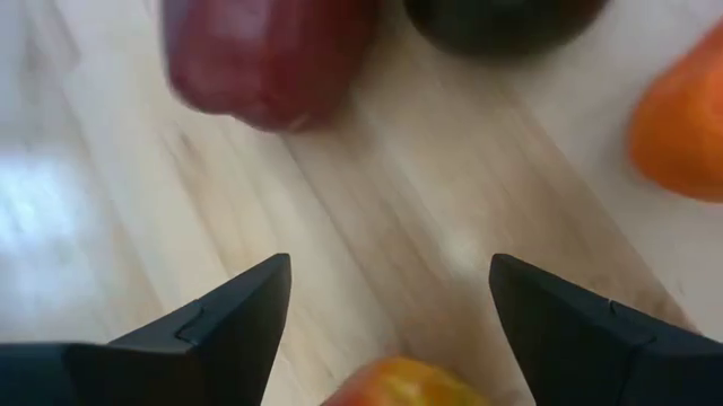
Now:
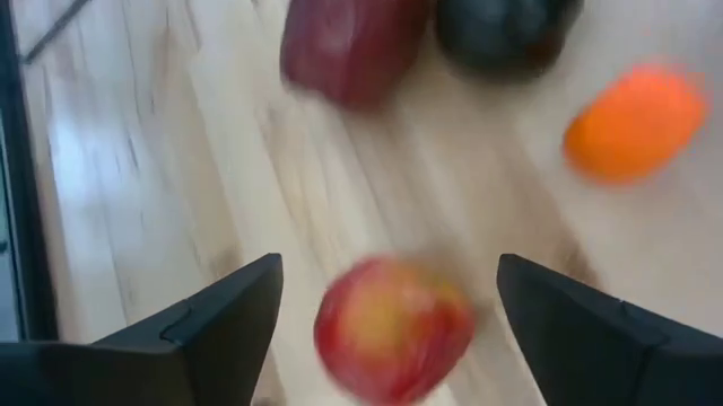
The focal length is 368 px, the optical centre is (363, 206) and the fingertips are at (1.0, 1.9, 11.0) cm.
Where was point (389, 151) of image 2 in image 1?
[354, 172]
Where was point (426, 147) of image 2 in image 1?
[405, 156]
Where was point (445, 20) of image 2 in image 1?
out of view
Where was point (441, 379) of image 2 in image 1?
out of view
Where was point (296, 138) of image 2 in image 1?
[222, 170]
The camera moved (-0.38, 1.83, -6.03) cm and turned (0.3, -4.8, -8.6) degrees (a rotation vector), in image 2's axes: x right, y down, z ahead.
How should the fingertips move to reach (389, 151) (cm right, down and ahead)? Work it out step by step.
In image 1: (354, 172)
Lens distortion: small
Without the rotation = (354, 172) rotated by (-0.3, 4.8, 8.6) degrees = (390, 175)
Disparity in y = 175 - 151 = 24 px
Pixels from centre = 175 - 206 = -31 px
Depth = (focal length * move down - pixels from centre * move ahead) / disparity = (368 * 1.83 - (-31) * (-6.03)) / 24 = (673.44 - 186.93) / 24 = 486.51 / 24 = 20.3 cm
Right of the camera = (x - centre x) * depth / focal length = (389 - 363) * 20.3 / 368 = 1.4 cm
Down from the camera = (y - centre y) * depth / focal length = (151 - 206) * 20.3 / 368 = -3.0 cm
From the fingertips = (right, down, depth) - fingertips = (1.4, -3.0, 20.3) - (1.0, 1.9, 11.0) = (0.4, -4.9, 9.3) cm
Would closing now pinch that exact spot? no
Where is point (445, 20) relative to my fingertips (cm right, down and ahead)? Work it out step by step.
In image 1: out of view, so can't triangulate
Depth ≈ 14.3 cm
Right of the camera = (x - centre x) * depth / focal length = (445 - 363) * 14.3 / 368 = 3.2 cm
Down from the camera = (y - centre y) * depth / focal length = (20 - 206) * 14.3 / 368 = -7.2 cm
From the fingertips = (right, down, depth) - fingertips = (3.2, -7.2, 14.3) - (1.0, 1.9, 11.0) = (2.2, -9.1, 3.3) cm
Would closing now pinch that exact spot? no
